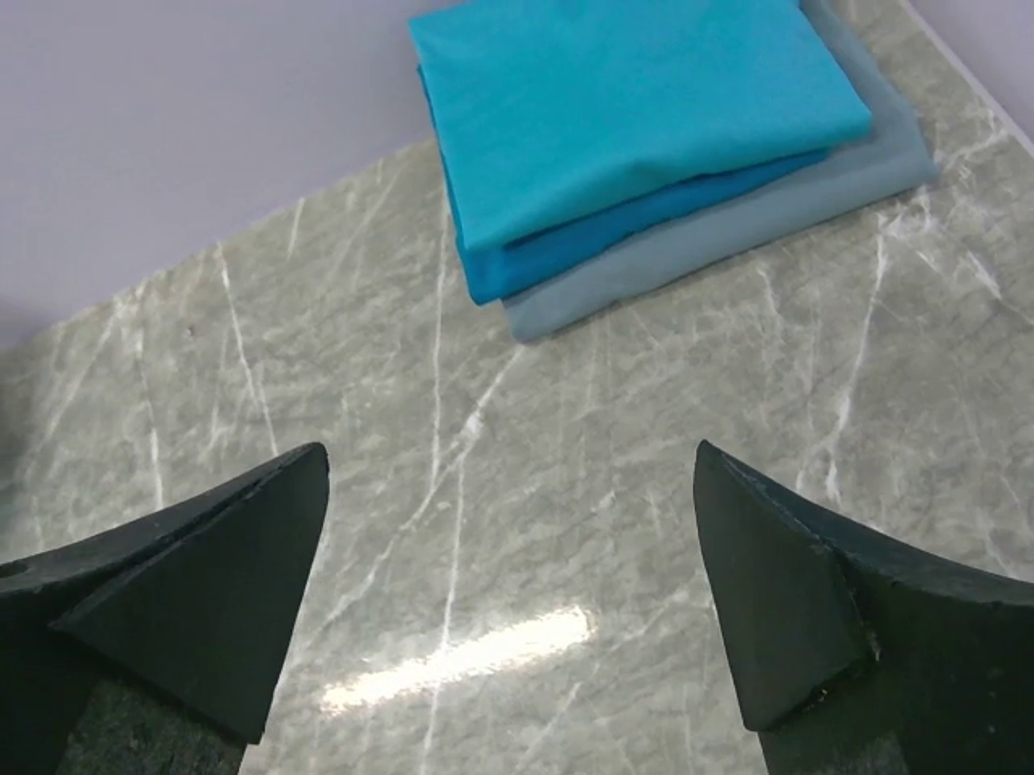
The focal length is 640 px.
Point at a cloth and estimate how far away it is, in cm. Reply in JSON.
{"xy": [579, 105], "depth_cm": 36.8}
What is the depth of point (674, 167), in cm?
34.4
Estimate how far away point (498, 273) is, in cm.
38.9
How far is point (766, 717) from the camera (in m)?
0.103
